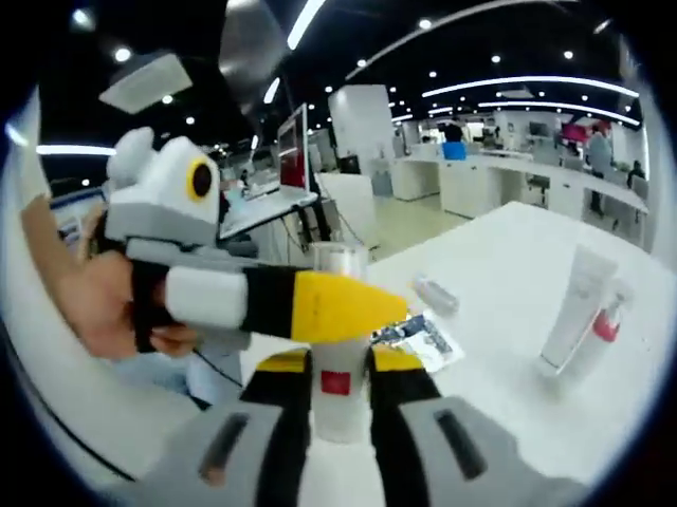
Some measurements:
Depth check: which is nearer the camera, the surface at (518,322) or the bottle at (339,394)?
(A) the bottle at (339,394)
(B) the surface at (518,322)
A
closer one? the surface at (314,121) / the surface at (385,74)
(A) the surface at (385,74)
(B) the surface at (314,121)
A
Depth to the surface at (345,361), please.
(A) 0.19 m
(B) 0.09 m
B
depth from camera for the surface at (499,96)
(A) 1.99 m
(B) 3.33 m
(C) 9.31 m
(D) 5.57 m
B
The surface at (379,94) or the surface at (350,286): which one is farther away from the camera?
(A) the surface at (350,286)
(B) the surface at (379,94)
B
